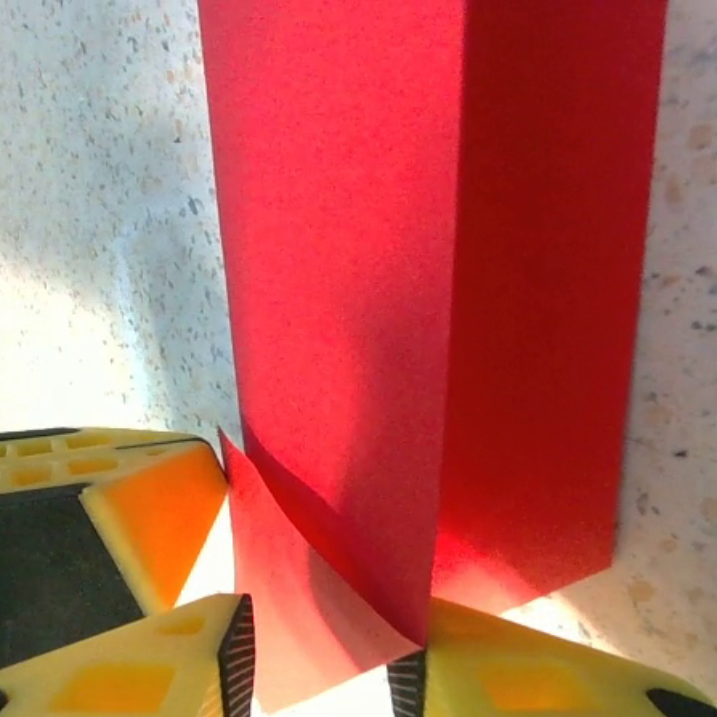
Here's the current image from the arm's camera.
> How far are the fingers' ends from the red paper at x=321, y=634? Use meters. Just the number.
0.016
